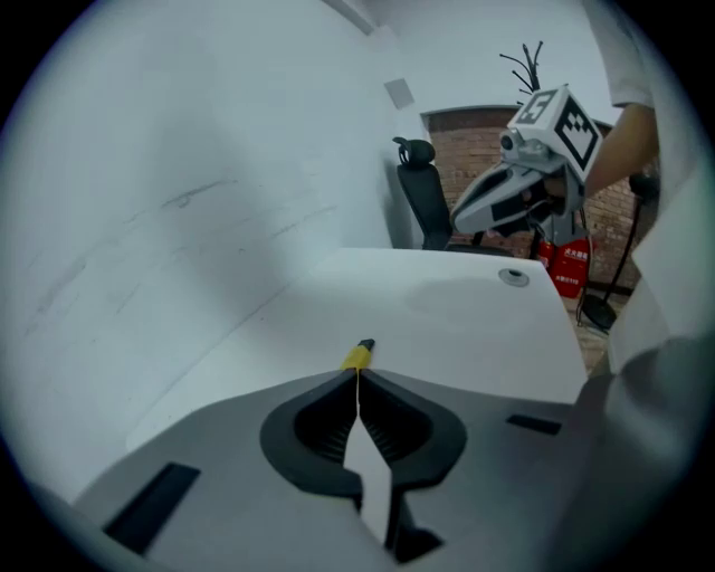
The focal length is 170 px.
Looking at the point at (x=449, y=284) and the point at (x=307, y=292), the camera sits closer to the point at (x=449, y=284).
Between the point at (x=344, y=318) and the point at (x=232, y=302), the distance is 0.254 metres.
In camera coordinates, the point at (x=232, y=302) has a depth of 0.323 metres.
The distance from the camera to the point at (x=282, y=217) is 0.398 metres.
